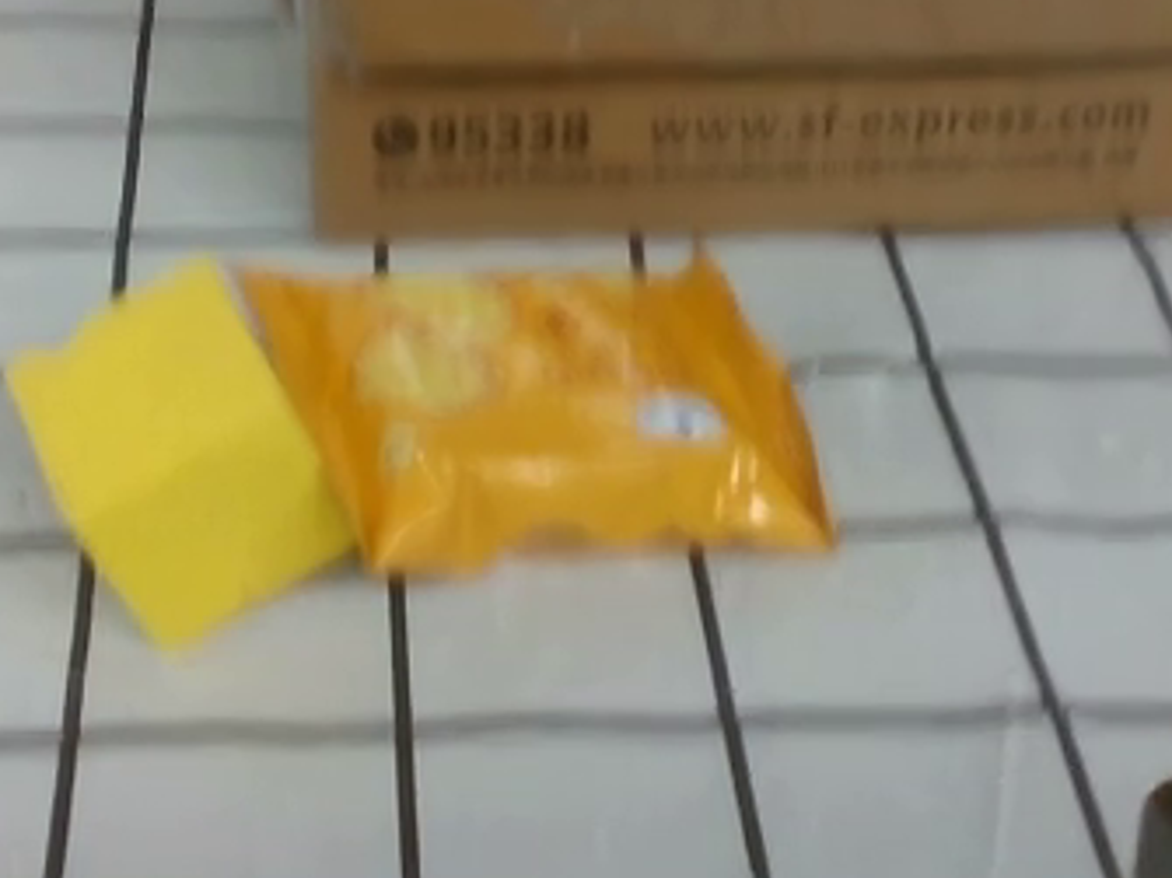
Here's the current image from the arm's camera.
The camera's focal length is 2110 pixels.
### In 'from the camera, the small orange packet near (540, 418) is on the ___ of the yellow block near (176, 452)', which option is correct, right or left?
right

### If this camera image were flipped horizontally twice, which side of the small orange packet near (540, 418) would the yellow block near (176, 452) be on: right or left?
left

